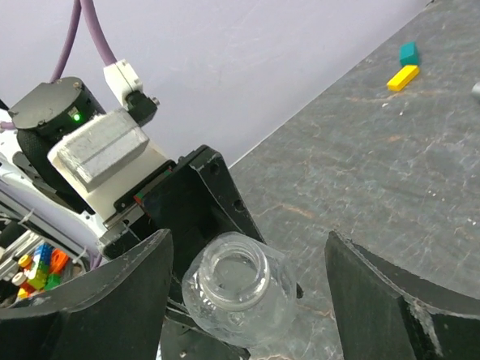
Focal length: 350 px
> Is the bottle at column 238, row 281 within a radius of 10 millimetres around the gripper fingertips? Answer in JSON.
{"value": false}
